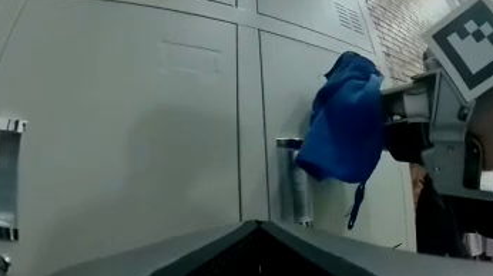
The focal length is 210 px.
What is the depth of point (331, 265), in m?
0.063
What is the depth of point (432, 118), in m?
0.143
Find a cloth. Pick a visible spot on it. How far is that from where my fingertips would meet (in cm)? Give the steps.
Where the fingertips would meet: pixel (274, 218), depth ≈ 11.0 cm
Cloth: pixel (346, 125), depth ≈ 19.5 cm
Forward = object depth − fingertip depth = 19.5 − 11.0 = 8.5 cm
Right of the fingertips ≈ 7.4 cm
Down from the fingertips ≈ -4.8 cm
Distance = √(forward² + right² + down²) = √(8.5² + 7.4² + (-4.8)²) = 12.2 cm
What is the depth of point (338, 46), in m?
0.346
